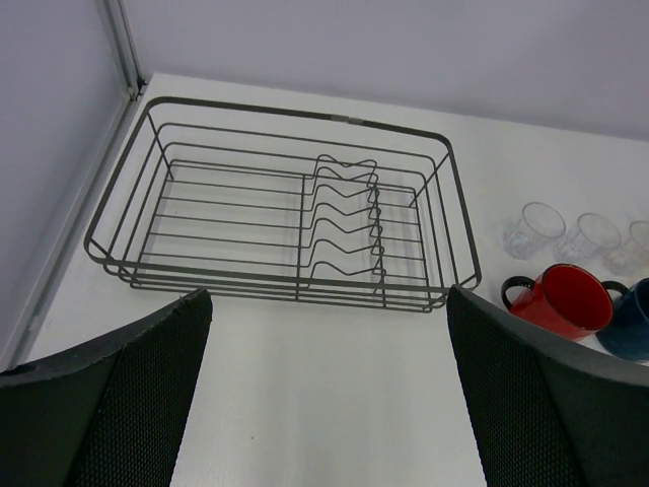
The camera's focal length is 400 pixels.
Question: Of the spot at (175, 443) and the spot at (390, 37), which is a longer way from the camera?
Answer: the spot at (390, 37)

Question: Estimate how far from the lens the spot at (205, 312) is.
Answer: 14.2 cm

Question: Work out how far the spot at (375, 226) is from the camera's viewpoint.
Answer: 58.2 cm

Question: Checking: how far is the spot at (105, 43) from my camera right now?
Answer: 63.7 cm

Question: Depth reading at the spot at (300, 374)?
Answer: 44.6 cm

